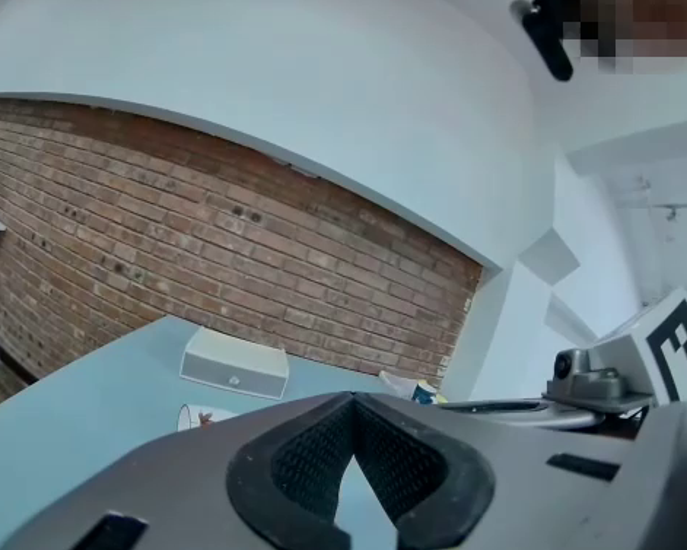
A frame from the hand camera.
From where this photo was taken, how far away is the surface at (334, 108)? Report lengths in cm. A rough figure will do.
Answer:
66 cm
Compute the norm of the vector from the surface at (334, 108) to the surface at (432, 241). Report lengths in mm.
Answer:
654 mm
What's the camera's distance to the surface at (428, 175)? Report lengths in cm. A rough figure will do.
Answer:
76 cm
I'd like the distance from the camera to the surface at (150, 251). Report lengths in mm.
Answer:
643 mm
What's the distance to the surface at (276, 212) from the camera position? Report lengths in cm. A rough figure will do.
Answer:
76 cm
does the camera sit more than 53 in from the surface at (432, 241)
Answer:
No
